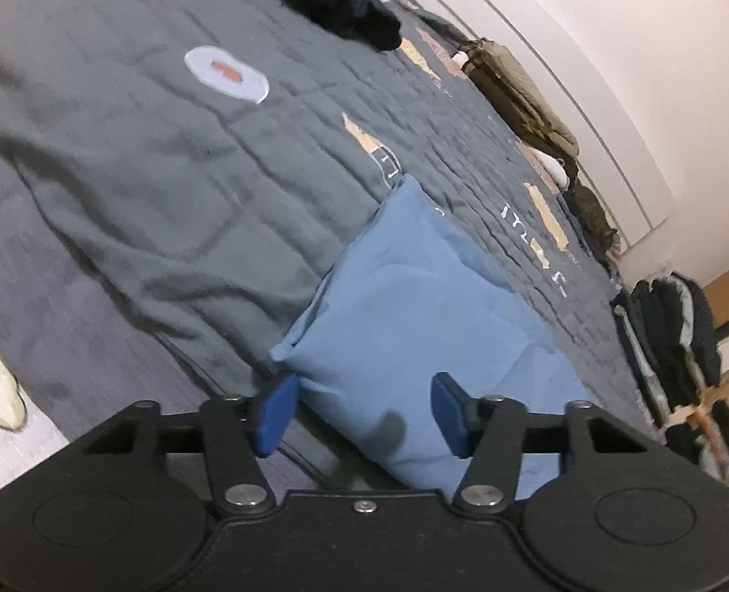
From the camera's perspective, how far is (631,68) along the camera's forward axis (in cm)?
132.0

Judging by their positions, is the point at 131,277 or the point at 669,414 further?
the point at 669,414

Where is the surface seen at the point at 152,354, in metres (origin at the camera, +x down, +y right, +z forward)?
(0.024, -0.087, 0.149)

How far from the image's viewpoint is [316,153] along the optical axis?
0.888 feet

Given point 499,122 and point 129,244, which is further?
point 499,122

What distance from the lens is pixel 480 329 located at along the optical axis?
265 millimetres

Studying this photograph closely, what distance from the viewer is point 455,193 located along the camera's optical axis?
445 millimetres

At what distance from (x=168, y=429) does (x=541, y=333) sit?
0.368 metres

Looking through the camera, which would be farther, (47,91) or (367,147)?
(367,147)

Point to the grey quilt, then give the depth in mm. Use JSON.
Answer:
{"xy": [139, 142], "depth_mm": 163}

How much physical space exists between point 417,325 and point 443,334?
0.022 m

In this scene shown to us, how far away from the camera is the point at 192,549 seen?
0.151ft

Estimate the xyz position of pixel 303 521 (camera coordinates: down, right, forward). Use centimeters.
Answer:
(3.6, -1.0, 5.6)

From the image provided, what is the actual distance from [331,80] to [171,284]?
0.994 ft

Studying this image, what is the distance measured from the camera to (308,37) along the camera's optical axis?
1.312 feet

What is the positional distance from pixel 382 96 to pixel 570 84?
4.974ft

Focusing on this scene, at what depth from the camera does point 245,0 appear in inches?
13.21

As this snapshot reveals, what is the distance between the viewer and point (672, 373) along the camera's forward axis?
2.588 feet
